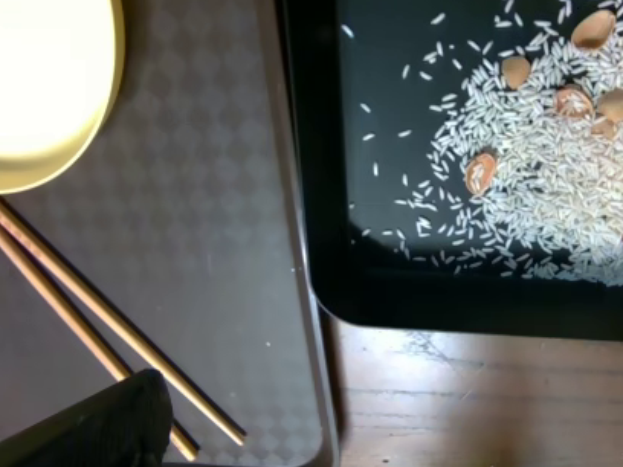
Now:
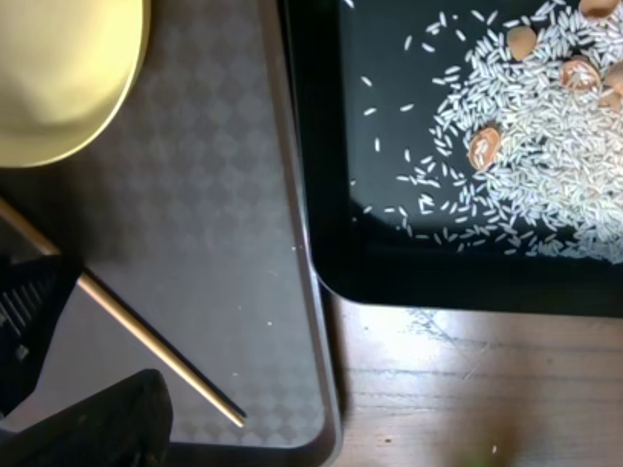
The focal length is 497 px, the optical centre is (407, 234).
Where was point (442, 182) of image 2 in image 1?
[439, 205]
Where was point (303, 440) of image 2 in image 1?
[300, 460]
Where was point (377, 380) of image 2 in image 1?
[375, 401]
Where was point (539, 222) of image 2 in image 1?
[535, 244]
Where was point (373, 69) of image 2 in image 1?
[372, 96]
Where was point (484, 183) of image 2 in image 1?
[481, 207]
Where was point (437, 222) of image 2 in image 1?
[434, 244]
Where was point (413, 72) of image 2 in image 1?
[410, 99]
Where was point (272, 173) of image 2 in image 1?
[272, 196]
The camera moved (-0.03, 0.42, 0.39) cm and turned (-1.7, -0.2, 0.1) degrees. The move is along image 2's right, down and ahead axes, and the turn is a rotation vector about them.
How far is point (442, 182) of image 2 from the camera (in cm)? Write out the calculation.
Same point in image 1: (439, 205)
Lens distortion: small
Without the rotation = (439, 205) rotated by (1.7, 0.2, -0.1) degrees = (441, 190)
Shift in y = 190 - 182 = 8 px, too small to triangulate
Estimated depth ~ 24.5 cm
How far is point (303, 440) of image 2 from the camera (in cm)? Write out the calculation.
Same point in image 1: (300, 460)
Lens distortion: small
Without the rotation = (300, 460) rotated by (1.7, 0.2, -0.1) degrees = (304, 442)
Shift in y = 442 - 440 = 2 px, too small to triangulate
Estimated depth ~ 33.2 cm
